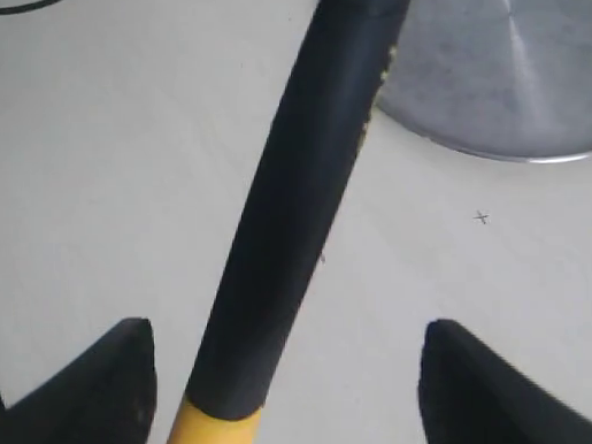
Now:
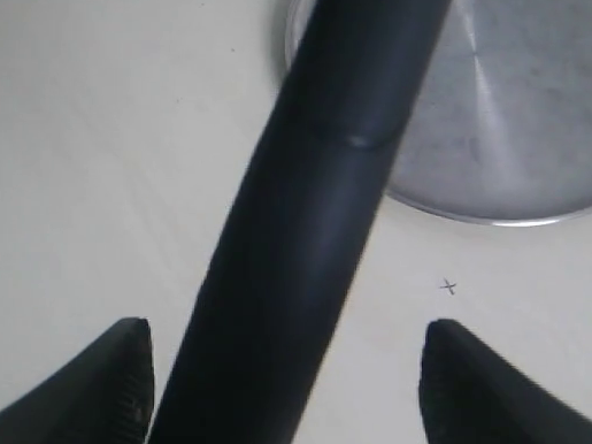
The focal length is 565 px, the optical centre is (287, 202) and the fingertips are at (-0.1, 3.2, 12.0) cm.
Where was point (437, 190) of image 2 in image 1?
[475, 135]
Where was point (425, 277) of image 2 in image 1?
[460, 210]
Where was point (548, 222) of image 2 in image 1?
[575, 158]
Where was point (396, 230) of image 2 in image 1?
[437, 170]
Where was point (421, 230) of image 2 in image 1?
[459, 170]
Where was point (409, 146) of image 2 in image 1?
[448, 97]
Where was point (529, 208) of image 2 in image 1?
[558, 148]
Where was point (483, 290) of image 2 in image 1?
[512, 220]
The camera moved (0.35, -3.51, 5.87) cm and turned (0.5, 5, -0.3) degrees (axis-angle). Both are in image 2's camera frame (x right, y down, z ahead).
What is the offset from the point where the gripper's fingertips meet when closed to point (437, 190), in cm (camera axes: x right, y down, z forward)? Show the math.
In image 1: (475, 135)
Lens distortion: small
Without the rotation = (475, 135) rotated by (-0.5, -5, 0.3) degrees = (422, 142)
Disparity in y = 142 - 190 = -48 px
Pixels from centre = 142 - 202 = -60 px
Depth = (focal length * move down - pixels from centre * move ahead) / disparity = (565 * (-3.51) - (-60) * 5.87) / (-48) = (-1983.15 - (-352.2)) / (-48) = -1630.95 / (-48) = 34.0 cm
Right of the camera = (x - centre x) * depth / focal length = (437 - 287) * 34.0 / 565 = 9.0 cm
Down from the camera = (y - centre y) * depth / focal length = (190 - 202) * 34.0 / 565 = -0.7 cm
From the fingertips = (right, down, depth) - fingertips = (9.0, -0.7, 34.0) - (-0.1, 3.2, 12.0) = (9.1, -3.9, 22.0) cm
Between the fingers? no
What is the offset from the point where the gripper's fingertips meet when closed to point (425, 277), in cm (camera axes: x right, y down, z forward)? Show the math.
In image 1: (460, 210)
Lens distortion: small
Without the rotation = (460, 210) rotated by (-0.5, -5, 0.3) degrees = (407, 215)
Disparity in y = 215 - 277 = -62 px
Pixels from centre = 215 - 202 = 13 px
Depth = (focal length * move down - pixels from centre * move ahead) / disparity = (565 * (-3.51) - 13 * 5.87) / (-62) = (-1983.15 - 76.31) / (-62) = -2059.46 / (-62) = 33.2 cm
Right of the camera = (x - centre x) * depth / focal length = (425 - 287) * 33.2 / 565 = 8.1 cm
Down from the camera = (y - centre y) * depth / focal length = (277 - 202) * 33.2 / 565 = 4.4 cm
From the fingertips = (right, down, depth) - fingertips = (8.1, 4.4, 33.2) - (-0.1, 3.2, 12.0) = (8.2, 1.2, 21.2) cm
Between the fingers? no
